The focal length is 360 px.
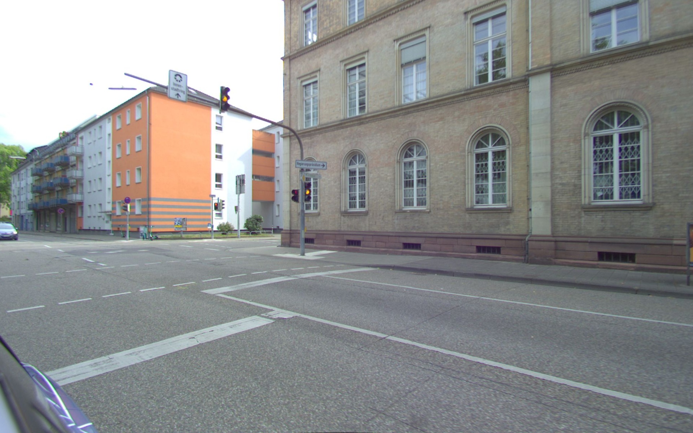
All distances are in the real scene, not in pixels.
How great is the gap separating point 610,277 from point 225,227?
28799mm

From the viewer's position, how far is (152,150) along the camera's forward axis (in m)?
30.3

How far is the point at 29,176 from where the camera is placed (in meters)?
66.3

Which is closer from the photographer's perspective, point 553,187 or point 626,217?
point 626,217

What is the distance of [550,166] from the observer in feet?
35.9

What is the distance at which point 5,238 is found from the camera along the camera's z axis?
1170 inches

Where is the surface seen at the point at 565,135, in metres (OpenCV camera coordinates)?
(6.68, -2.30, 10.72)

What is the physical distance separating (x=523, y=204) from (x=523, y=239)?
111 cm

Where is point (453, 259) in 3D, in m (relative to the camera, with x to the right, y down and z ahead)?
(3.91, 1.51, 12.50)

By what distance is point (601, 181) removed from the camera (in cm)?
1075

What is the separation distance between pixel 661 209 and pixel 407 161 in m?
8.16

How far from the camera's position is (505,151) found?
1396 cm

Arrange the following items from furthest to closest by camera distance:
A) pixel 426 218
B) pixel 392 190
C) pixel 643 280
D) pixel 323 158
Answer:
pixel 323 158, pixel 392 190, pixel 426 218, pixel 643 280

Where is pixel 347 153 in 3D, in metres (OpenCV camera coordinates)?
(0.30, -2.80, 16.73)

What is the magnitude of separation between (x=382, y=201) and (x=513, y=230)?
17.5 feet

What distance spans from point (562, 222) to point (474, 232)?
9.14 ft

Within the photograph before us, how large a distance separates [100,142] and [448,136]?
39905mm

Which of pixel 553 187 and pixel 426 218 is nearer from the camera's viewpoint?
pixel 553 187

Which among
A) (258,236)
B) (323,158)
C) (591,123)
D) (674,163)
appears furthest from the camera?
(258,236)

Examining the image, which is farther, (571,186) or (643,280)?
(571,186)

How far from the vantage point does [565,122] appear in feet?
35.3

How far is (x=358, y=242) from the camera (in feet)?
54.5

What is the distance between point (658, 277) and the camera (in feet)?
27.7
